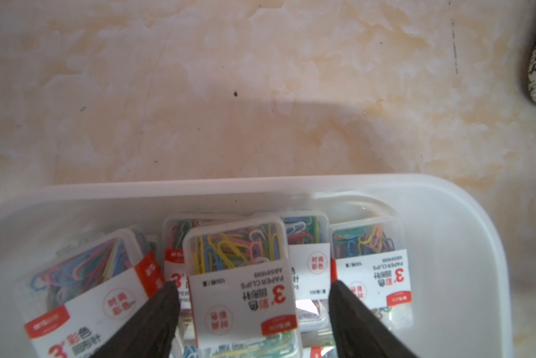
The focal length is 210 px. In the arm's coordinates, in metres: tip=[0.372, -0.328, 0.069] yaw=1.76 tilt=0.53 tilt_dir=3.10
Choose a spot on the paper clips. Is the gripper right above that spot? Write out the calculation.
Paper clips: pixel (238, 263)
Where the gripper would land: (251, 287)
Gap right in the image ≈ -0.005 m
Gap up in the image ≈ 0.009 m
Image right, in the arm's axes = (cos(yaw), sin(yaw)) = (cos(1.76), sin(1.76)) = (-0.188, 0.982)
Image up, in the arm's axes = (-sin(yaw), cos(yaw)) = (-0.982, -0.188)
Move = gap right * image right + gap up * image up = -0.005 * (-0.188, 0.982) + 0.009 * (-0.982, -0.188) = (-0.008, -0.007) m
Target = tip + move = (0.372, -0.328) + (-0.008, -0.007) = (0.364, -0.335) m
Length of the move = sqrt((-0.008)^2 + (-0.007)^2) = 0.011 m
Lined up (within 0.02 m)? 0.011 < 0.02, so yes
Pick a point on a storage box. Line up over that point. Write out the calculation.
Storage box: pixel (433, 197)
Where the gripper would land: (251, 287)
Gap right in the image ≈ 0.092 m
Gap up in the image ≈ 0.039 m
Image right, in the arm's axes = (cos(yaw), sin(yaw)) = (cos(1.76), sin(1.76)) = (-0.188, 0.982)
Image up, in the arm's axes = (-sin(yaw), cos(yaw)) = (-0.982, -0.188)
Move = gap right * image right + gap up * image up = 0.092 * (-0.188, 0.982) + 0.039 * (-0.982, -0.188) = (-0.056, 0.083) m
Target = tip + move = (0.372, -0.328) + (-0.056, 0.083) = (0.316, -0.245) m
Length of the move = sqrt((-0.056)^2 + 0.083^2) = 0.100 m
Lined up before the move (within 0.02 m)? 0.100 >= 0.02, so no
